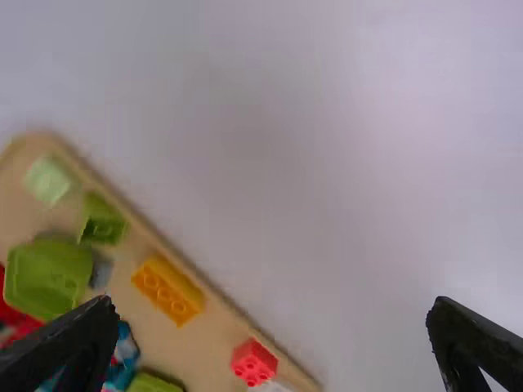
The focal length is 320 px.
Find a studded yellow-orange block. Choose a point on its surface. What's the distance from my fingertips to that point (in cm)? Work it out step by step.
Where the fingertips would meet: pixel (270, 314), depth ≈ 9.5 cm
Studded yellow-orange block: pixel (169, 290), depth ≈ 26.7 cm
Ahead = object depth − fingertip depth = 26.7 − 9.5 = 17.2 cm
Right of the fingertips ≈ -8.4 cm
Down from the fingertips ≈ 4.2 cm
Distance = √(ahead² + right² + down²) = √(17.2² + (-8.4)² + 4.2²) = 19.6 cm
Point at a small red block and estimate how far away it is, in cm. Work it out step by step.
Pixel: (255, 363)
Edge pixels: (240, 377), (267, 349)
Span in pixels = √((267 − 240)² + (377 − 349)²) = 39 px
Real span ≈ 3.5 cm
Distance from the camera = focal length × real span / span in pixels = 320 × 3.5 / 39 = 28.7 cm
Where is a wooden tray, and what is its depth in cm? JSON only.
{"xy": [209, 343], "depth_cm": 31.4}
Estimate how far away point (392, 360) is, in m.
0.286
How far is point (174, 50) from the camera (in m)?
0.216
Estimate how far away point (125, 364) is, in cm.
32.4
